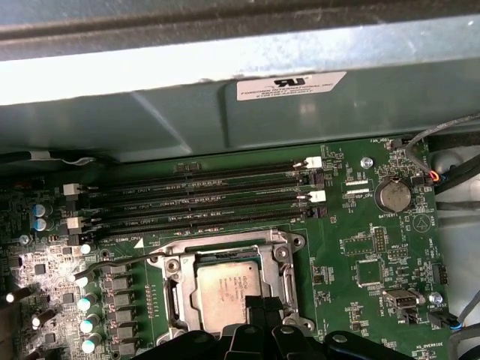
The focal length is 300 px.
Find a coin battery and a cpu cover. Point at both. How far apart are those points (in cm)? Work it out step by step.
Coin battery: at (394, 195), depth ≈ 19.1 cm
Cpu cover: at (225, 251), depth ≈ 19.2 cm
Difference across the image ≈ 11.5 cm
Depth difference = 19.2 − 19.1 = 0.1 cm
Straight-line distance = √(difference across the image² + depth difference²) = √(11.5² + 0.1²) = 11.5 cm
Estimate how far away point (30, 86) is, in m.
0.047
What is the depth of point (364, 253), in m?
0.196
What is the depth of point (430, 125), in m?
0.179
